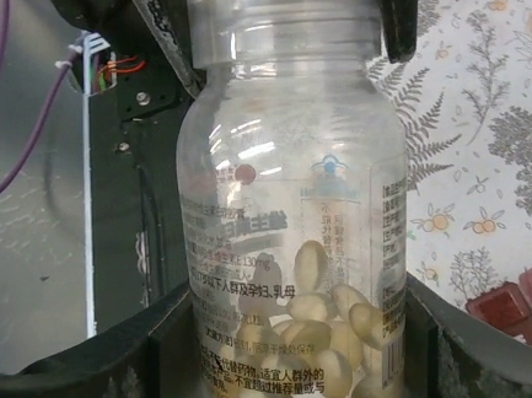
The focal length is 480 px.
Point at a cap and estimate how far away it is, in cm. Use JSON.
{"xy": [281, 15], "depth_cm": 8.3}
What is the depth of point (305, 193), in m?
0.089
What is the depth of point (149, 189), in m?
0.474
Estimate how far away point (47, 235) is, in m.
0.496
